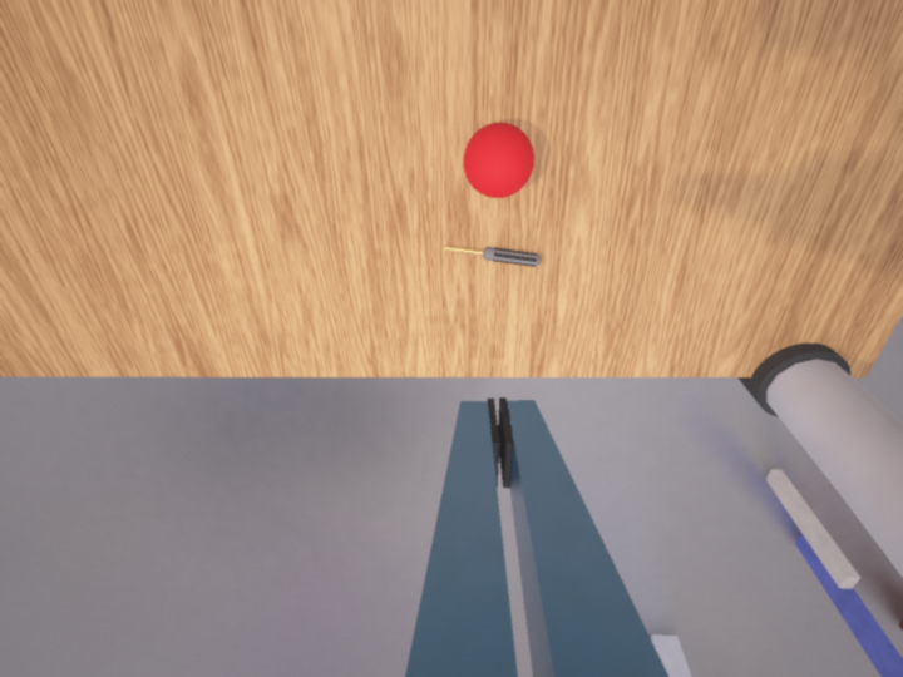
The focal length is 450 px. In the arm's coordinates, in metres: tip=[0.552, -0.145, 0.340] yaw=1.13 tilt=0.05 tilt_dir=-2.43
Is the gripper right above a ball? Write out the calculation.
Ball: pixel (498, 159)
Going straight down, the gripper lands at: (481, 179)
Gap right in the picture ≈ 0.012 m
Gap up in the picture ≈ 0.016 m
Picture right, in the arm's axes = (cos(yaw), sin(yaw)) = (cos(1.13), sin(1.13)) = (0.427, 0.904)
Picture up, in the arm's axes = (-sin(yaw), cos(yaw)) = (-0.904, 0.427)
Move = gap right * picture right + gap up * picture up = 0.012 * (0.427, 0.904) + 0.016 * (-0.904, 0.427) = (-0.009, 0.018) m
New position = tip + move = (0.552, -0.145) + (-0.009, 0.018) = (0.543, -0.127) m
Length of the move = sqrt((-0.009)^2 + 0.018^2) = 0.02012 m
Lined up (within 0.02 m)? 0.02012 >= 0.02, so no
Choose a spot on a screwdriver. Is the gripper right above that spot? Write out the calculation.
Screwdriver: pixel (503, 256)
Going straight down, the gripper lands at: (481, 179)
Gap right in the picture ≈ 0.021 m
Gap up in the picture ≈ -0.078 m
Picture right, in the arm's axes = (cos(yaw), sin(yaw)) = (cos(1.13), sin(1.13)) = (0.427, 0.904)
Picture up, in the arm's axes = (-sin(yaw), cos(yaw)) = (-0.904, 0.427)
Move = gap right * picture right + gap up * picture up = 0.021 * (0.427, 0.904) + (-0.078) * (-0.904, 0.427) = (0.079, -0.014) m
New position = tip + move = (0.552, -0.145) + (0.079, -0.014) = (0.631, -0.159) m
Length of the move = sqrt(0.079^2 + (-0.014)^2) = 0.080 m
Lined up (within 0.02 m)? 0.080 >= 0.02, so no
